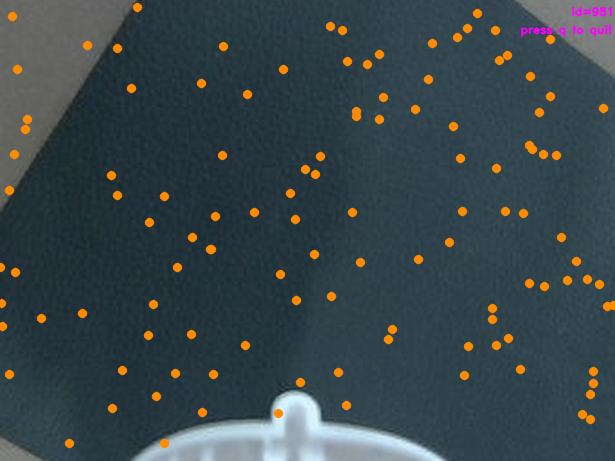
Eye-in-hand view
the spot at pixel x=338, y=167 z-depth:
215 mm
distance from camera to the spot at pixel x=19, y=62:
189 mm
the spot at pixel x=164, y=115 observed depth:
200 mm
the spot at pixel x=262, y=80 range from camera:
206 mm
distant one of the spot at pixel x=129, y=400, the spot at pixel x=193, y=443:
the spot at pixel x=129, y=400
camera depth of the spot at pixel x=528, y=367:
239 mm
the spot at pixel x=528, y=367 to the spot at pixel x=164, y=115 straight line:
121 mm
